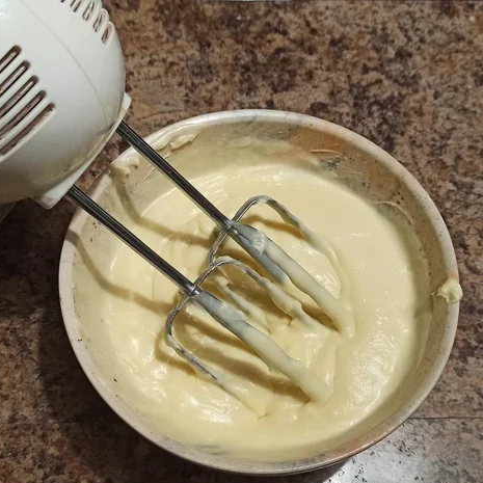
Q: What would you say the width of the bowl rim seen at 264,464 is? Reply in plain English.
A: About 0.208 meters.
Q: the beater shaft seen at 132,241, width
Reply in plain English.
A: Around 0.007 meters, I'd say.
Q: What would you say the width of the mixing bowl seen at 343,169 is? Reply in plain English.
A: I'd say 0.229 meters.
Q: Which sits further from the lens, the mixing bowl seen at 343,169 or the bowl rim seen at 264,464? Reply in plain English.
A: That's the mixing bowl.
